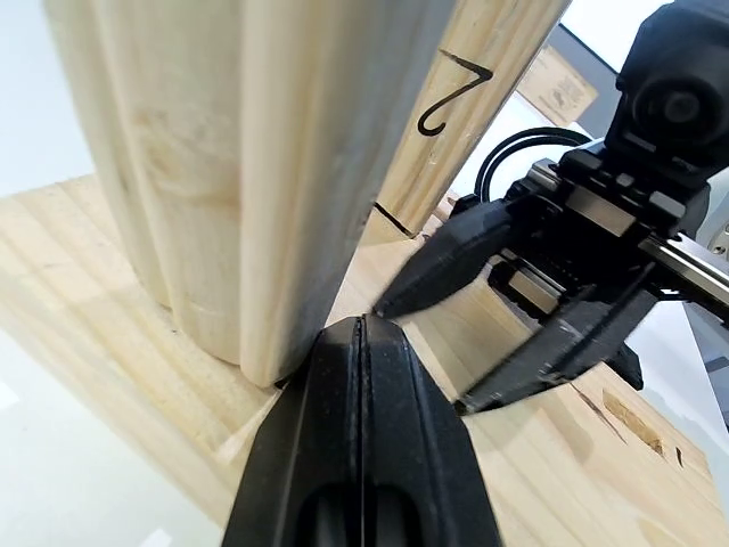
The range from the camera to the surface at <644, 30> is 9.9 centimeters.
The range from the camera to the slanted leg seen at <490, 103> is 15.2 centimeters.
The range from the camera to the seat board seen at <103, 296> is 9.0 centimeters.
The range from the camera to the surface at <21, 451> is 6.7 centimeters.
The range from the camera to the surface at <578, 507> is 12.8 centimeters.
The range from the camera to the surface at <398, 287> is 10.9 centimeters.
